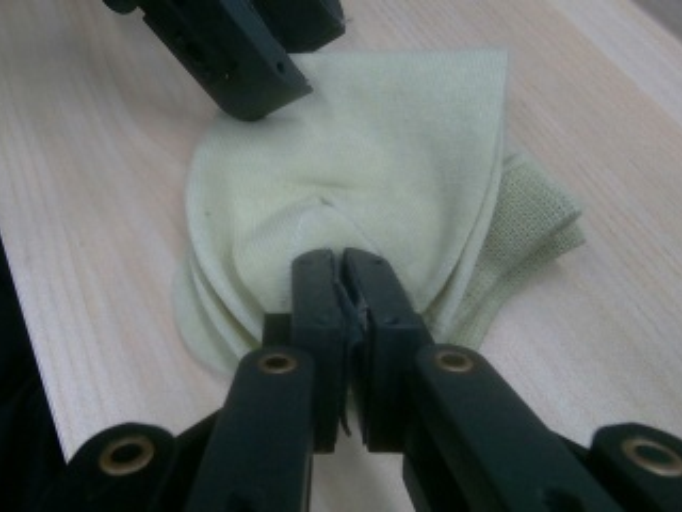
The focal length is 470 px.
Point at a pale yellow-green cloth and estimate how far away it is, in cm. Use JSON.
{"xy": [371, 169], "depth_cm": 10.6}
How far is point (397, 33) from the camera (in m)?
0.155
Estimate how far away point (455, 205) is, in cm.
9.6
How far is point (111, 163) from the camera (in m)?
0.144
